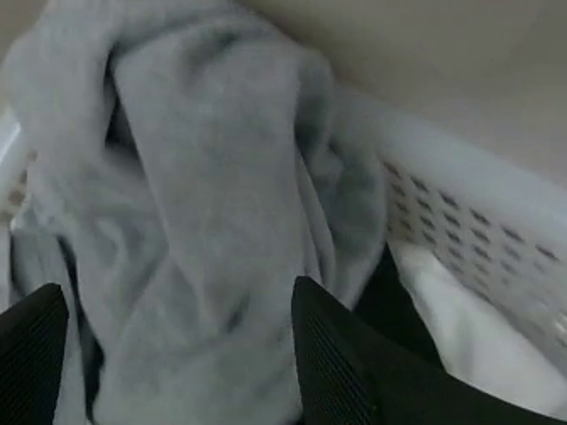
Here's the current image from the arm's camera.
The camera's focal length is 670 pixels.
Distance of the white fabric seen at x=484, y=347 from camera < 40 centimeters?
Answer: Yes.
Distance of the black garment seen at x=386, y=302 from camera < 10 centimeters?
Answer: No.
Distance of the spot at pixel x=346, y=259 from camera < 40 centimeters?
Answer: Yes.
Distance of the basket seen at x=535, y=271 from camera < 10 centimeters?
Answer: No.
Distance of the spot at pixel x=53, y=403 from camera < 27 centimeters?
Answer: Yes.
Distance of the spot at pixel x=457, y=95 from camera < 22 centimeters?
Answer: Yes.
